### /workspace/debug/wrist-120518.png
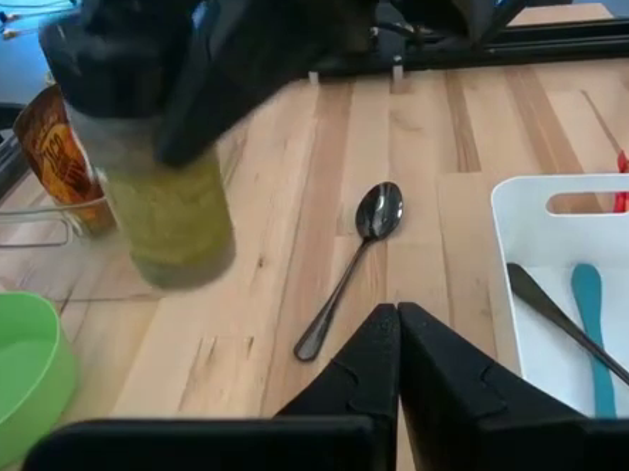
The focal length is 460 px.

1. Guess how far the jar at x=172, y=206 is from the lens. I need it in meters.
0.175
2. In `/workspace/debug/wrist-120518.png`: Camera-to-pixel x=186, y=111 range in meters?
0.143
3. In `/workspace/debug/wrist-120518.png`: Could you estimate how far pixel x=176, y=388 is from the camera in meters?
0.311
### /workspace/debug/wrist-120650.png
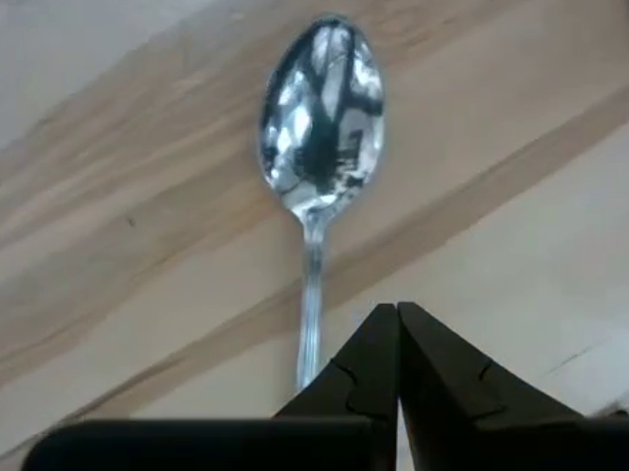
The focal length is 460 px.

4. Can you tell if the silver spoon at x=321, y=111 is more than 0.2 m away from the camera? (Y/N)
N
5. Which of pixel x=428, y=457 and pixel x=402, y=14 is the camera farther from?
pixel x=402, y=14
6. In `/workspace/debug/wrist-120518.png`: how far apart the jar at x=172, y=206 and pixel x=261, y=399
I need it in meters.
0.167
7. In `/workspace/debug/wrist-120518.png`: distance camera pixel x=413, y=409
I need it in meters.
0.084
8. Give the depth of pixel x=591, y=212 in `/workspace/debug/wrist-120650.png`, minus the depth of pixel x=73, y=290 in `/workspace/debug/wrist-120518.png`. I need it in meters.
-0.224
